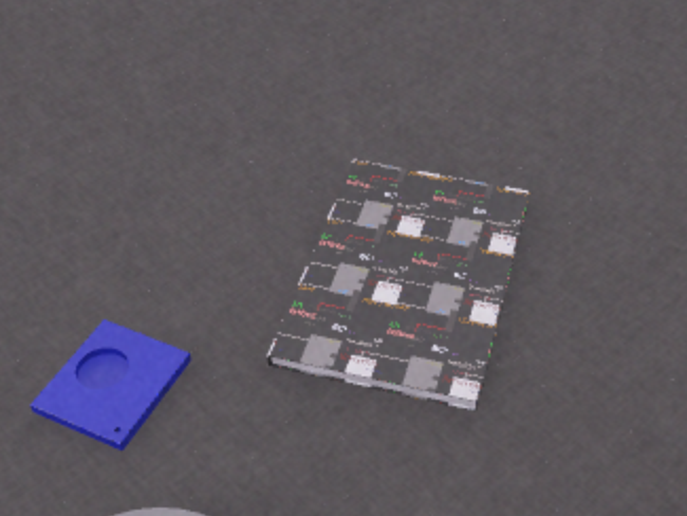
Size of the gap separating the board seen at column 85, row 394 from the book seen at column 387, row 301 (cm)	5 cm
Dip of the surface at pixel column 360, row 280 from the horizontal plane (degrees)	0 deg
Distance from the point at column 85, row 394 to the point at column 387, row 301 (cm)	22 cm
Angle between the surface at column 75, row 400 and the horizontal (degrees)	0 deg
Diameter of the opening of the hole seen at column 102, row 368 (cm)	4 cm
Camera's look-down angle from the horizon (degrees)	46 deg
